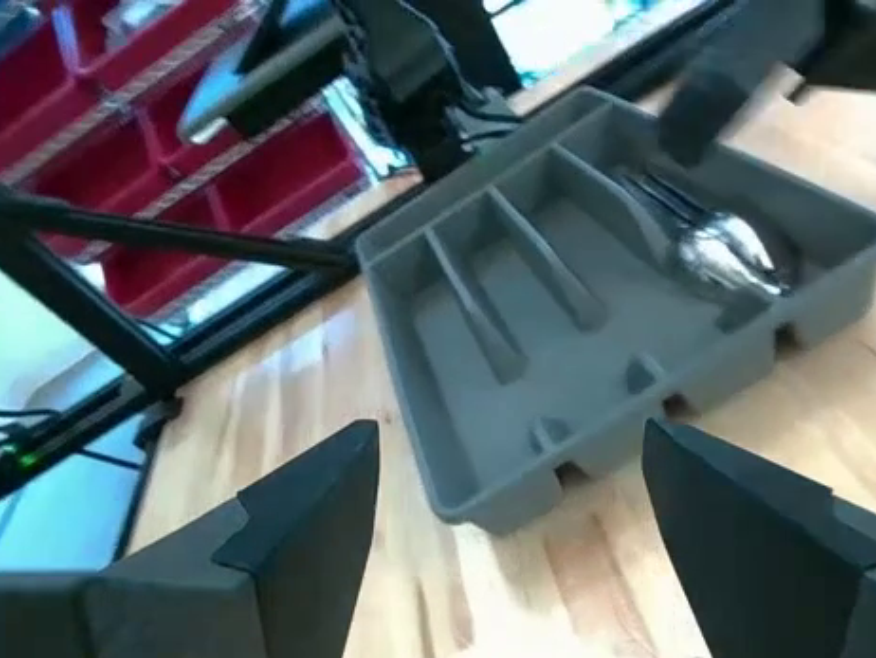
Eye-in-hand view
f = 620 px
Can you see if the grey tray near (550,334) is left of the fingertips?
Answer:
no
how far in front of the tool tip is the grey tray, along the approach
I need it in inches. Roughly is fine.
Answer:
11
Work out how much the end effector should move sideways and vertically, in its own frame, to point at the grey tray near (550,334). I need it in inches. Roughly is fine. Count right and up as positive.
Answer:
2, -3
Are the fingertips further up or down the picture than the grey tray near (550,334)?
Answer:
down
